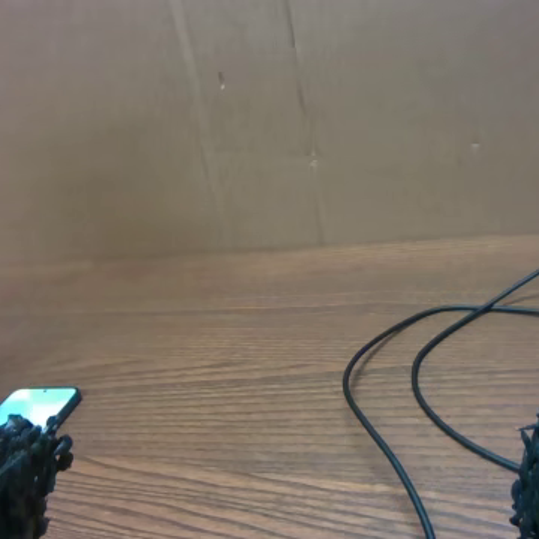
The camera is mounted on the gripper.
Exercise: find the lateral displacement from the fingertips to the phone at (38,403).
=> 0.229 m to the left, roughly.
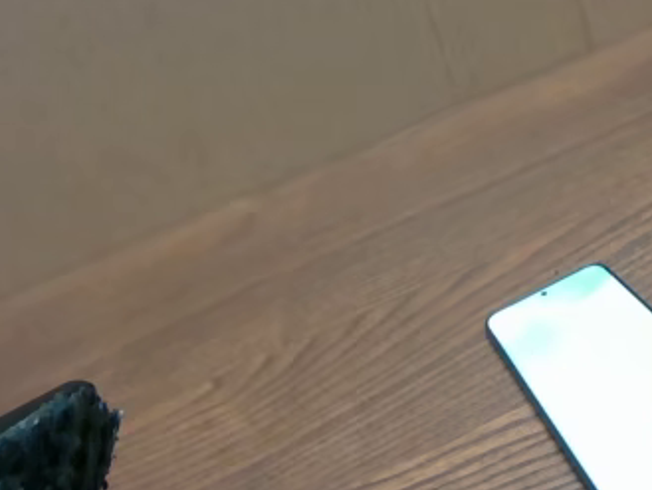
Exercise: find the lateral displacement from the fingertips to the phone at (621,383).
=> 0.090 m to the right, roughly.
